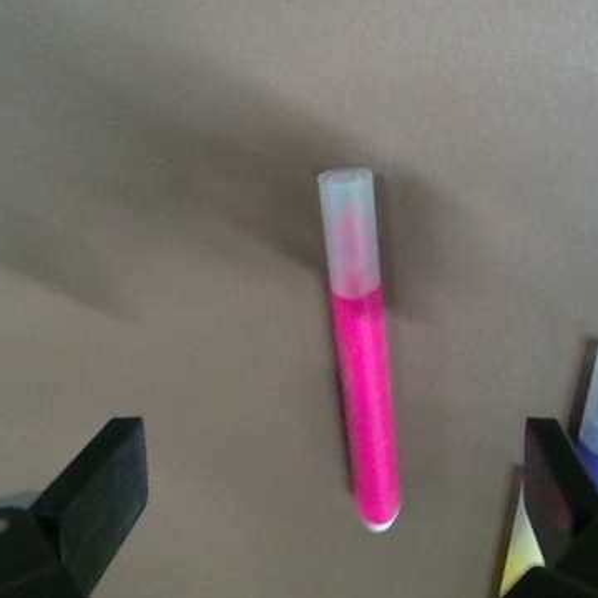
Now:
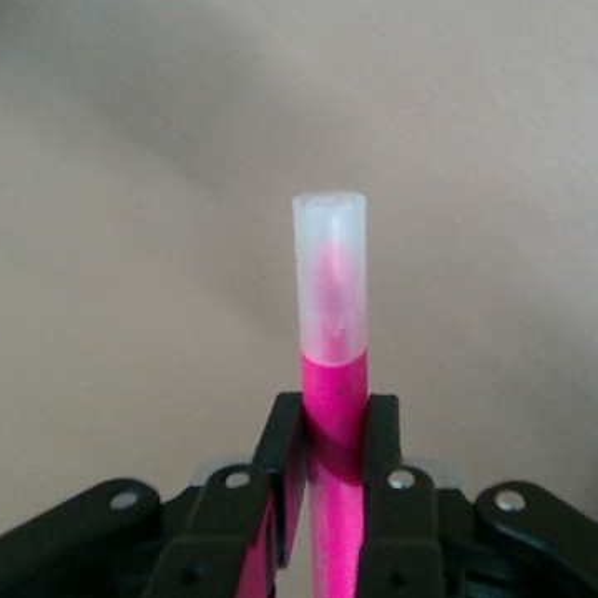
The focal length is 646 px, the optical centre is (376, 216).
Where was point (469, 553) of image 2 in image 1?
on the gripper
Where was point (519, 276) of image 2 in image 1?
[372, 27]
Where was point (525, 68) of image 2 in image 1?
out of view
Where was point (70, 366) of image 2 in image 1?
out of view
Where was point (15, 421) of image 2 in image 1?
out of view
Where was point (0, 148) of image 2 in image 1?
out of view
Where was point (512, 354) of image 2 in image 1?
[386, 174]
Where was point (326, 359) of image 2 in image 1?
moved
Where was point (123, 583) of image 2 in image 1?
on the gripper
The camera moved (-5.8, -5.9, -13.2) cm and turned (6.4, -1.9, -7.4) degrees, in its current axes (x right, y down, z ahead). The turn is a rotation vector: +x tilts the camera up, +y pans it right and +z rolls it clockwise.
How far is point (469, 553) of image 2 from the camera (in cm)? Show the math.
In image 1: it moves with the camera, so can't triangulate
Estimated depth ≈ 10.8 cm
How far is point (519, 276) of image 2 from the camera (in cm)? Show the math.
In image 1: (372, 27)
Lens distortion: small
Corrected for the turn = (372, 27) rotated by (-6.4, 1.9, 7.4) degrees = (412, 105)
Parallax in y = 105 - 276 = -171 px
Pixels from centre = 105 - 216 = -111 px
Depth = (focal length · move down - pixels from centre · move ahead) / parallax = (646 · (-5.9) - (-111) · (-13.2)) / (-171) = (-3811.4 - 1465.2) / (-171) = -5276.6 / (-171) = 30.9 cm
